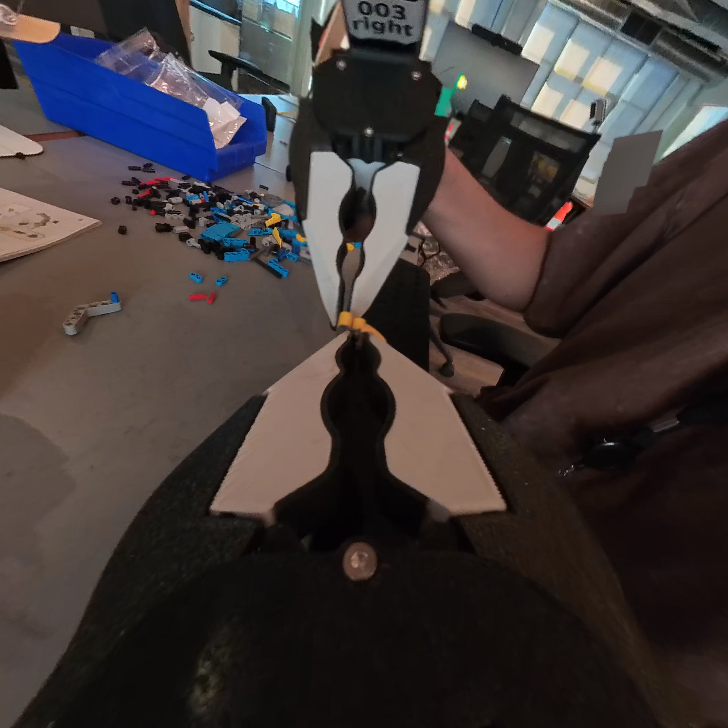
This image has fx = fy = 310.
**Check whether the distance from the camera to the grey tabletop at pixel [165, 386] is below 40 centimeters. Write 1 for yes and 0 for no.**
1

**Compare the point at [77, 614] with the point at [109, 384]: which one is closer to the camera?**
The point at [77, 614].

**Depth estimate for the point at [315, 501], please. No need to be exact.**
7 centimeters.

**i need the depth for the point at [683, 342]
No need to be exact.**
21 centimeters.

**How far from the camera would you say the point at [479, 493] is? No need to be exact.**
7 centimeters.

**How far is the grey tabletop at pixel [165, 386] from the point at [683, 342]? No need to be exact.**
38 centimeters.

